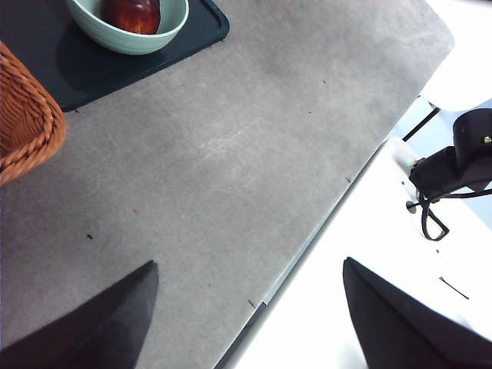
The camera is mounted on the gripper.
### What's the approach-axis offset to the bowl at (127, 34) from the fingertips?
0.253 metres

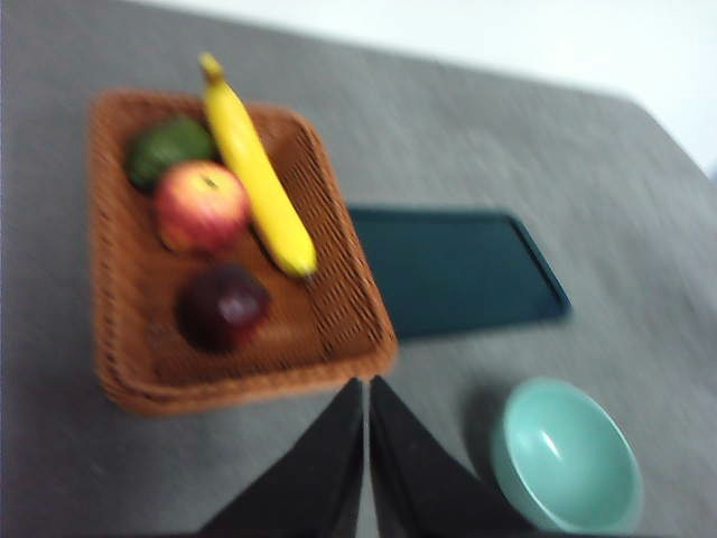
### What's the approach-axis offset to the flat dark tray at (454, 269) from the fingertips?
0.407 metres

